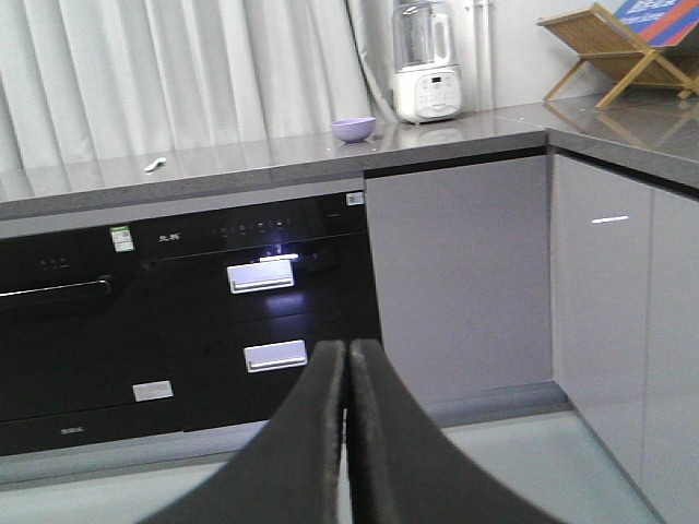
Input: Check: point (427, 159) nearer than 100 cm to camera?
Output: nope
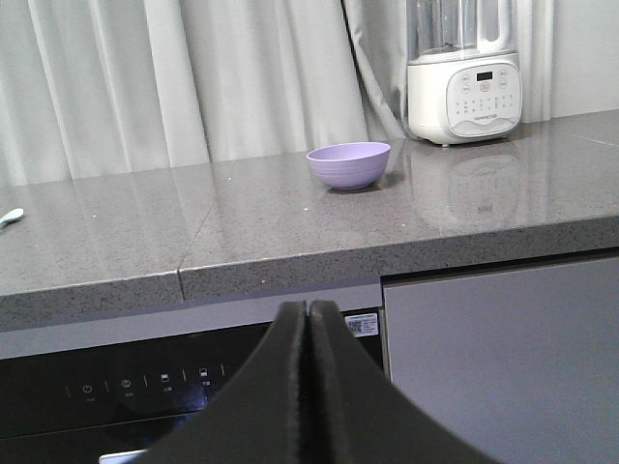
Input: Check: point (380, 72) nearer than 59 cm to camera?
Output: nope
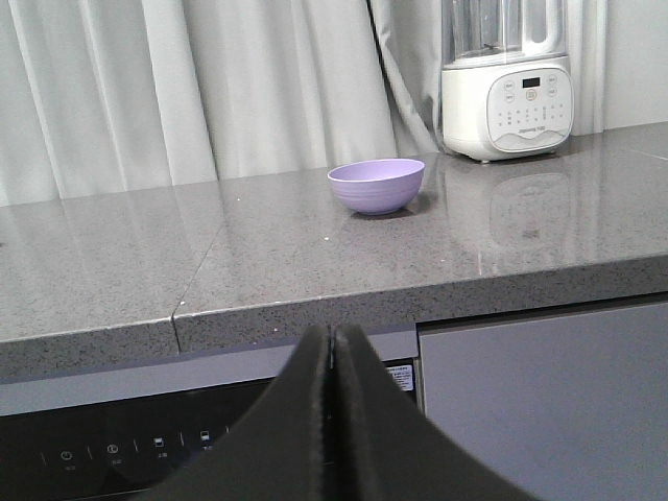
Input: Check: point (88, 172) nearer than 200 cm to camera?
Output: yep
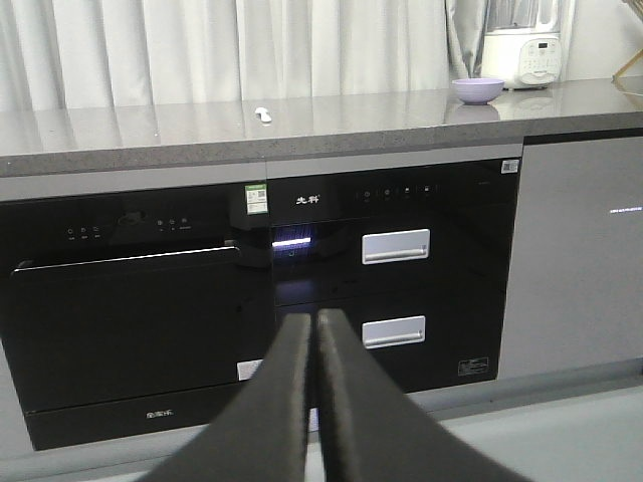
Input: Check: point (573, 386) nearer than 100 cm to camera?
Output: nope
